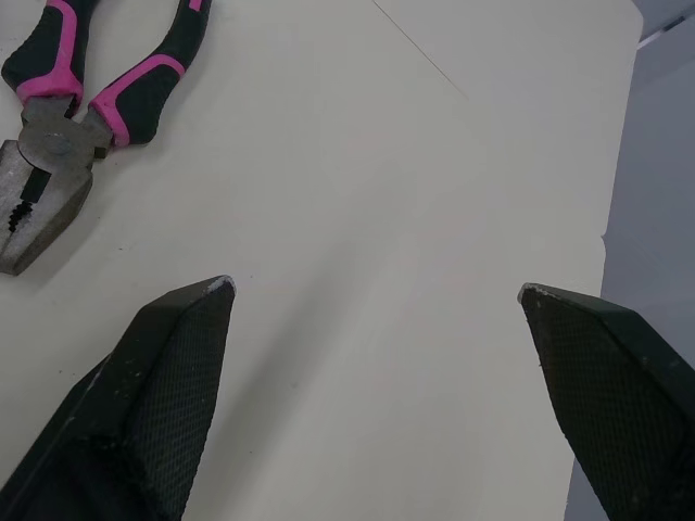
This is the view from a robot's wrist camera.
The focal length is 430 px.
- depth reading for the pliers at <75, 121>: 15.1 cm
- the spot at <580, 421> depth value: 7.7 cm
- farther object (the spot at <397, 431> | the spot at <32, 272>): the spot at <397, 431>
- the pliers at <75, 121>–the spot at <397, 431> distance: 17.4 cm
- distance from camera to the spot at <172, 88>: 16.9 cm
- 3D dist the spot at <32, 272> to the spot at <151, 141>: 6.2 cm
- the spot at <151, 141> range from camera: 16.0 cm
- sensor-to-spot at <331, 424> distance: 16.8 cm
